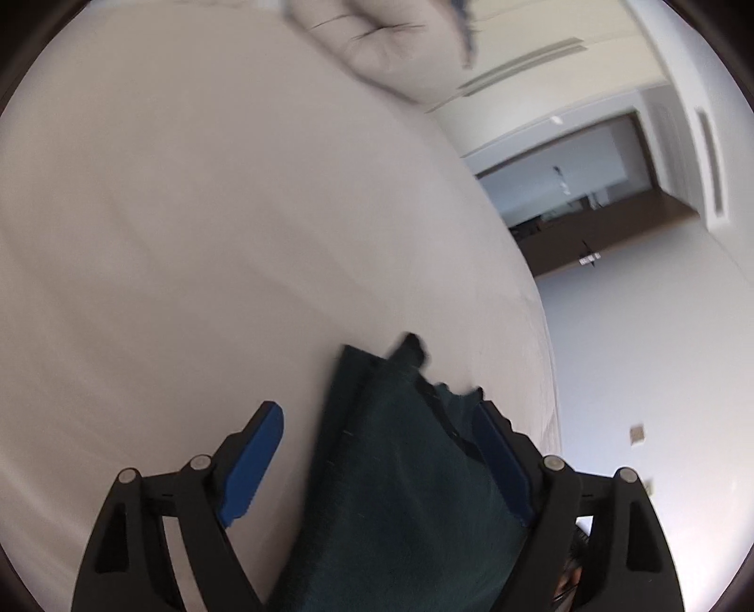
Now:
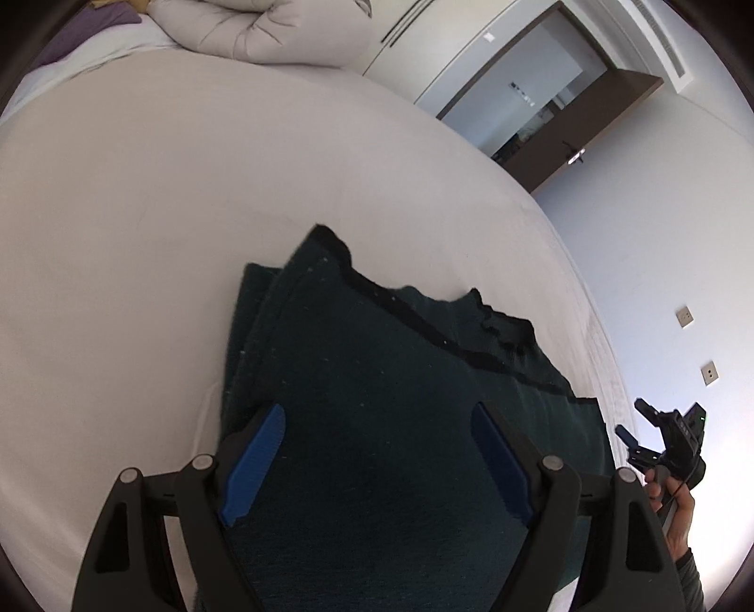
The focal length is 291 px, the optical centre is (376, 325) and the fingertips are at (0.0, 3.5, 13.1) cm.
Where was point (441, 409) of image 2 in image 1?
[445, 488]
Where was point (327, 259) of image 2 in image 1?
[412, 365]
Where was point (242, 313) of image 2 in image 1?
[337, 391]
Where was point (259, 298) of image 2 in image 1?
[359, 385]
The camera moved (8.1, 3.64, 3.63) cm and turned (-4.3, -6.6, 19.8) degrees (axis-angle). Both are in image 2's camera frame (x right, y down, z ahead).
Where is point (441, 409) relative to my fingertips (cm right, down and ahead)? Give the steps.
In image 1: (445, 488)
Lens distortion: too large to triangulate
Depth by eye ~ 16.8 cm
Right of the camera ~ 4.0 cm
Down from the camera ~ 5.1 cm
Offset = (right, down, depth) - fingertips = (4.0, 5.1, 16.8) - (0.0, 3.5, 13.1) = (4.0, 1.6, 3.7) cm
Between the fingers? no
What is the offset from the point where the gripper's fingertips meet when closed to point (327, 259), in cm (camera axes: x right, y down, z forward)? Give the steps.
In image 1: (412, 365)
Lens distortion: small
With the camera's turn undone = (412, 365) rotated by (4.3, 6.6, -19.8) degrees = (454, 323)
Shift in x = 454 - 327 = 127 px
Pixels from centre = 454 - 376 = 78 px
Depth = (focal length * move right - pixels from centre * move ahead) / shift = (291 * 8.1 - 78 * 3.63) / 127 = (2357.1 - 283.14) / 127 = 2073.96 / 127 = 16.3 cm
Right of the camera = (x - centre x) * depth / focal length = (327 - 376) * 16.3 / 291 = -2.7 cm
Down from the camera = (y - centre y) * depth / focal length = (259 - 325) * 16.3 / 291 = -3.7 cm
Offset = (right, down, depth) - fingertips = (-2.7, -3.7, 16.3) - (0.0, 3.5, 13.1) = (-2.7, -7.2, 3.2) cm
Between the fingers? no
